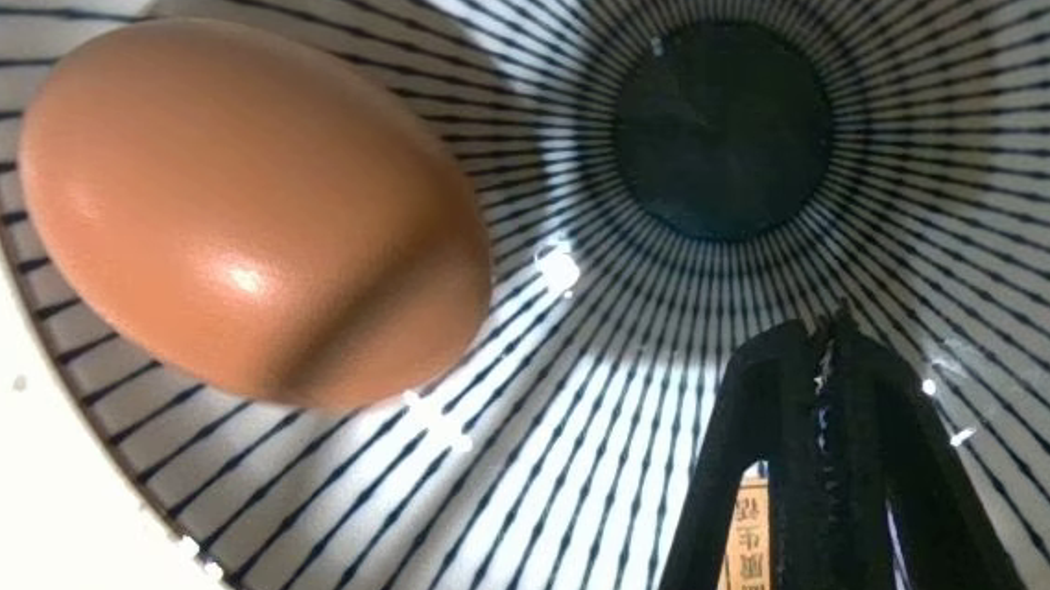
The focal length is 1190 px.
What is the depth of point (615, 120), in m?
0.165
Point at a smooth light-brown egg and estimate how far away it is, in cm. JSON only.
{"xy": [257, 216], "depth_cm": 13.4}
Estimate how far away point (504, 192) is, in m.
0.167
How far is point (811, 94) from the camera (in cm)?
16.3
